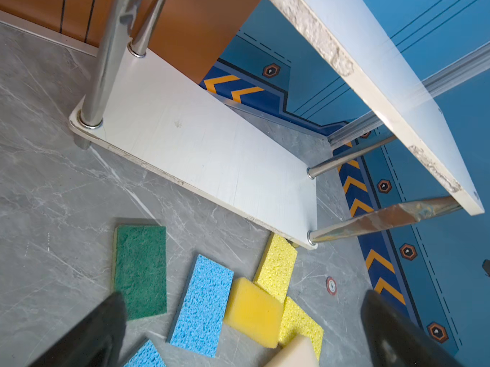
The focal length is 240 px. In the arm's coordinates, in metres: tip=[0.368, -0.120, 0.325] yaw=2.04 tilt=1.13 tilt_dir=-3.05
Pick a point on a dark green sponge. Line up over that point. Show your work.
Dark green sponge: pixel (139, 269)
Where the gripper would land: (88, 317)
Gap right in the image ≈ 0.043 m
Gap up in the image ≈ 0.054 m
Image right, in the arm's axes = (cos(yaw), sin(yaw)) = (cos(2.04), sin(2.04)) = (-0.452, 0.892)
Image up, in the arm's axes = (-sin(yaw), cos(yaw)) = (-0.892, -0.452)
Move = gap right × image right + gap up × image up = 0.043 × (-0.452, 0.892) + 0.054 × (-0.892, -0.452) = (-0.068, 0.014) m
New position = tip + move = (0.368, -0.120) + (-0.068, 0.014) = (0.300, -0.106) m
Distance to move = √((-0.068)² + 0.014²) = 0.069 m
Already lined up (within 0.02 m)? 0.069 ≥ 0.02, so no
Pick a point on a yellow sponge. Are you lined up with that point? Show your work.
Yellow sponge: pixel (254, 309)
Where the gripper would land: (88, 317)
Gap right in the image ≈ 0.248 m
Gap up in the image ≈ 0.010 m
Image right, in the arm's axes = (cos(yaw), sin(yaw)) = (cos(2.04), sin(2.04)) = (-0.452, 0.892)
Image up, in the arm's axes = (-sin(yaw), cos(yaw)) = (-0.892, -0.452)
Move = gap right × image right + gap up × image up = 0.248 × (-0.452, 0.892) + 0.010 × (-0.892, -0.452) = (-0.121, 0.217) m
New position = tip + move = (0.368, -0.120) + (-0.121, 0.217) = (0.247, 0.097) m
Distance to move = √((-0.121)² + 0.217²) = 0.248 m
Lined up (within 0.02 m)? 0.248 ≥ 0.02, so no
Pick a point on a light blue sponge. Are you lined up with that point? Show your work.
Light blue sponge: pixel (196, 329)
Where the gripper would land: (88, 317)
Gap right in the image ≈ 0.144 m
Gap up in the image ≈ -0.015 m
Image right, in the arm's axes = (cos(yaw), sin(yaw)) = (cos(2.04), sin(2.04)) = (-0.452, 0.892)
Image up, in the arm's axes = (-sin(yaw), cos(yaw)) = (-0.892, -0.452)
Move = gap right × image right + gap up × image up = 0.144 × (-0.452, 0.892) + (-0.015) × (-0.892, -0.452) = (-0.052, 0.135) m
New position = tip + move = (0.368, -0.120) + (-0.052, 0.135) = (0.316, 0.015) m
Distance to move = √((-0.052)² + 0.135²) = 0.145 m
Lined up (within 0.02 m)? 0.145 ≥ 0.02, so no
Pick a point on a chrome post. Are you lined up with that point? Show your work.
Chrome post: pixel (103, 73)
Where the gripper would land: (88, 317)
Gap right in the image ≈ -0.073 m (measured parallel to the ground, though from here the point appears right of the landing spot)
Gap up in the image ≈ 0.203 m
Image right, in the arm's axes = (cos(yaw), sin(yaw)) = (cos(2.04), sin(2.04)) = (-0.452, 0.892)
Image up, in the arm's axes = (-sin(yaw), cos(yaw)) = (-0.892, -0.452)
Move = gap right × image right + gap up × image up = -0.073 × (-0.452, 0.892) + 0.203 × (-0.892, -0.452) = (-0.148, -0.157) m
New position = tip + move = (0.368, -0.120) + (-0.148, -0.157) = (0.220, -0.277) m
Distance to move = √((-0.148)² + (-0.157)²) = 0.216 m
Lined up (within 0.02 m)? 0.216 ≥ 0.02, so no
